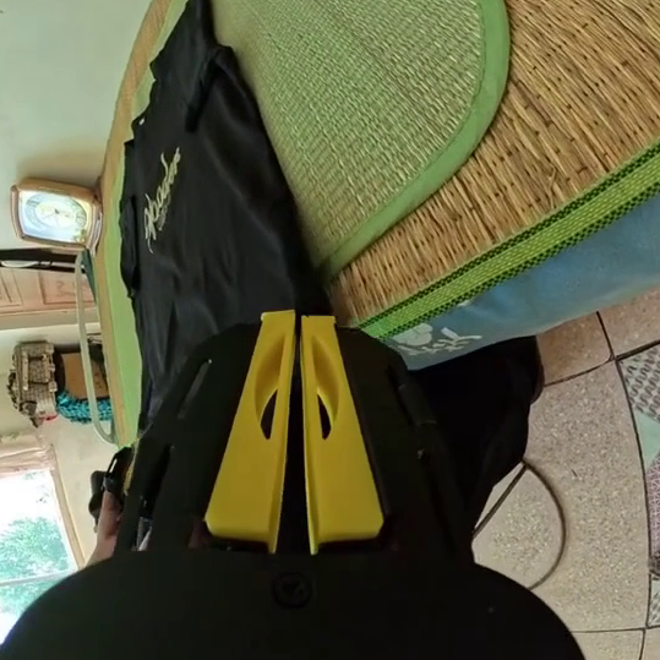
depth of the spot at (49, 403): 1984 mm
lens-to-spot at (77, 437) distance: 2526 mm
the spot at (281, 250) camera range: 211 mm
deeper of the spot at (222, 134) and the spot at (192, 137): The spot at (192, 137)
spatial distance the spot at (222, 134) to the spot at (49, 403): 2707 mm
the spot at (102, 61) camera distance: 627 mm
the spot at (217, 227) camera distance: 314 mm
